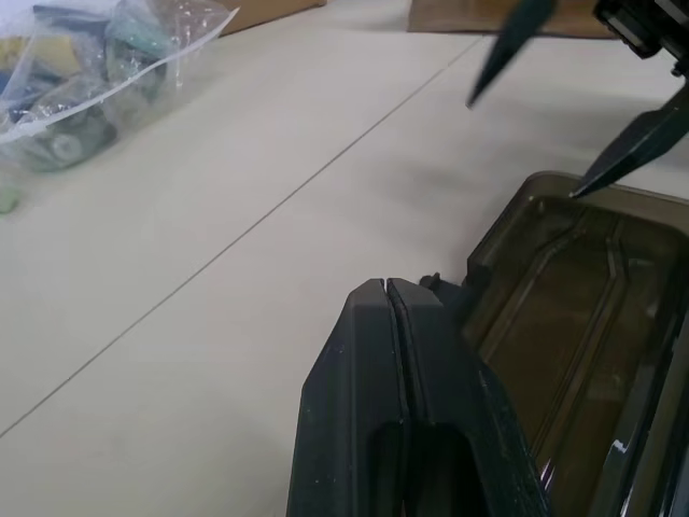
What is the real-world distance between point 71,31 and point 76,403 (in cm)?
37.5

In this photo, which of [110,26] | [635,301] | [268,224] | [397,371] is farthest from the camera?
[110,26]

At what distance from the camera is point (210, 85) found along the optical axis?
1.413ft

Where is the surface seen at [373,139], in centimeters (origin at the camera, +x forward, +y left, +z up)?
(30.2, -2.1, 8.6)

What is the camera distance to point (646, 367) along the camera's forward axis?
0.15 metres

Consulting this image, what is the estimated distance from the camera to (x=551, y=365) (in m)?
0.16

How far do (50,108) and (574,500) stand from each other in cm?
39.3

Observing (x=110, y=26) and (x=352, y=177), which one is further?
(x=110, y=26)

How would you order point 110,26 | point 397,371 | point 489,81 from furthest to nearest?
1. point 110,26
2. point 489,81
3. point 397,371

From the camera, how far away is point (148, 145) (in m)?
0.36

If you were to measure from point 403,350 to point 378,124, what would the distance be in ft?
0.91

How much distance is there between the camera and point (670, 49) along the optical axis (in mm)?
172

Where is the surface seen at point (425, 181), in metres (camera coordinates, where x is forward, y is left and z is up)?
(0.254, -0.049, 0.047)

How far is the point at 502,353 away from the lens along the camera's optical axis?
162 mm

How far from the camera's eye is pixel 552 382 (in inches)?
6.02

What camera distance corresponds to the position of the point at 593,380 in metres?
0.15

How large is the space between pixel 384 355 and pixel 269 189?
231 mm

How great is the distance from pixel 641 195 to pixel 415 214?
106 millimetres

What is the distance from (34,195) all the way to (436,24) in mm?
410

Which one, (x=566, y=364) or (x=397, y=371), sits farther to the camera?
(x=566, y=364)

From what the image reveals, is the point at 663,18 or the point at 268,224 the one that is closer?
the point at 663,18

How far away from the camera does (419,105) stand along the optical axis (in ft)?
1.07

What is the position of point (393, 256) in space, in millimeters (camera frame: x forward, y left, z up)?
(212, -25, 2)
